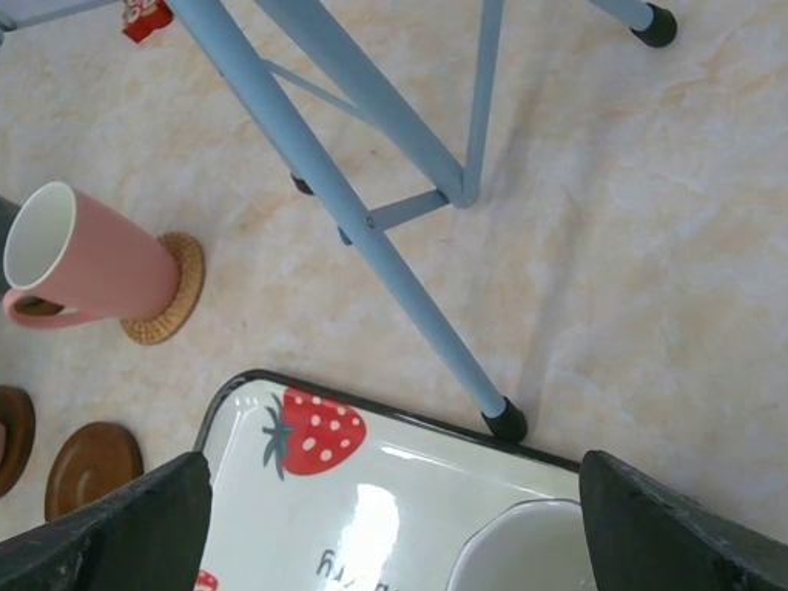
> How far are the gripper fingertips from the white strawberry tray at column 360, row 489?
About 10.5 inches
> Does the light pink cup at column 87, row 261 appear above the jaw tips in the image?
Yes
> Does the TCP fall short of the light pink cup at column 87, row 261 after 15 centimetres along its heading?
Yes
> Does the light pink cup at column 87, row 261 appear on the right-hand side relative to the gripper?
No
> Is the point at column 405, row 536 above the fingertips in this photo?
No
